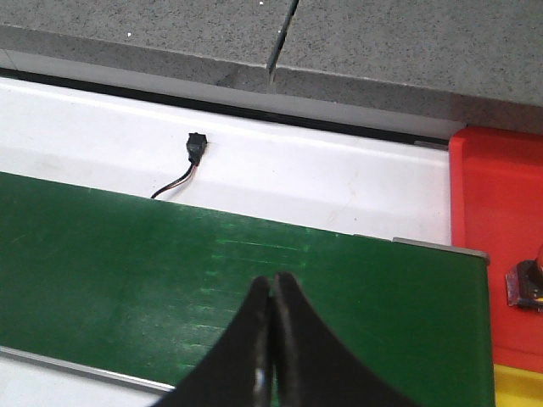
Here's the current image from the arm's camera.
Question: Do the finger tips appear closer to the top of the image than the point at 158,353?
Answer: yes

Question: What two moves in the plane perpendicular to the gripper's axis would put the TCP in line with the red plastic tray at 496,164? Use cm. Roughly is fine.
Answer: right by 25 cm, down by 7 cm

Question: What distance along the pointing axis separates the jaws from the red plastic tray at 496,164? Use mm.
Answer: 364 mm

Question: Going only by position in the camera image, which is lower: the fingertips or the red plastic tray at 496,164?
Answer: the fingertips

